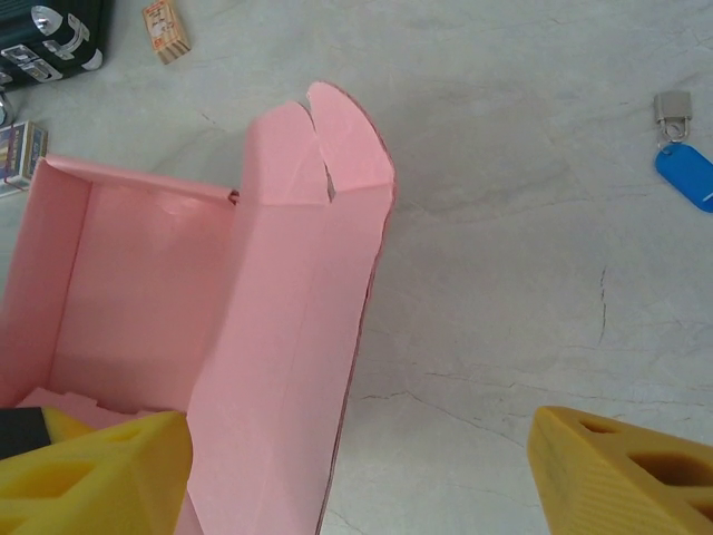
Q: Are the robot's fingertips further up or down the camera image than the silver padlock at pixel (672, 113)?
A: Down
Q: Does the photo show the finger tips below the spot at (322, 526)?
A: No
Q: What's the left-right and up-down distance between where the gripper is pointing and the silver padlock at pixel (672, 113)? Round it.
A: 8 inches to the right / 2 inches up
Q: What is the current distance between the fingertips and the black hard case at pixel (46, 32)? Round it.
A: Around 17 inches
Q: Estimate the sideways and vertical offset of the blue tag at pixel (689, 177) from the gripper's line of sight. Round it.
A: 8 inches to the right / 0 inches up
